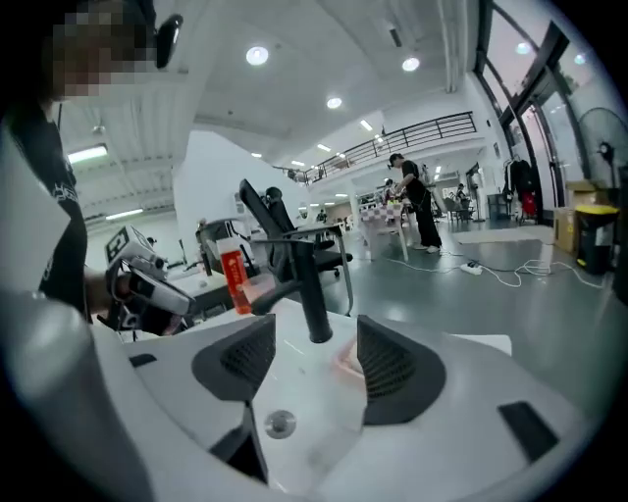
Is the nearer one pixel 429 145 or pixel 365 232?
pixel 365 232

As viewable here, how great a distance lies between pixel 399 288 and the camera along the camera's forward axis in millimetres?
1198

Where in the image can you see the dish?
(345, 361)

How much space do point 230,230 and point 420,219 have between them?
2788mm

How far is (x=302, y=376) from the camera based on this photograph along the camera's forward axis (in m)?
0.17

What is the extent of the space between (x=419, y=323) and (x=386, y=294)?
43.6 cm

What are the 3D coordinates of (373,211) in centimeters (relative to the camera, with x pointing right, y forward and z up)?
(73.9, 183.0, 42.6)

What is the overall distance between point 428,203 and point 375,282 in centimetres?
141.1

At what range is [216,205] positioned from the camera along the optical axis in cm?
272.0

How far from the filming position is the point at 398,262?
1804 millimetres

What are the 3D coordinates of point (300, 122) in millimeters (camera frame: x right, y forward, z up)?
(-684, 5278, 5259)

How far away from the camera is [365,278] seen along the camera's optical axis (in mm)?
1591

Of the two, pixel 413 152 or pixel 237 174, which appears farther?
pixel 413 152

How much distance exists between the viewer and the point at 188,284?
76.1cm

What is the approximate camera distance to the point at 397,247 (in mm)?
2465

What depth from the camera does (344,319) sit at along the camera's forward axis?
278mm

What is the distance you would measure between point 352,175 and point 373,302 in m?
5.98

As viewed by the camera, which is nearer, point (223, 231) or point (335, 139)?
point (223, 231)
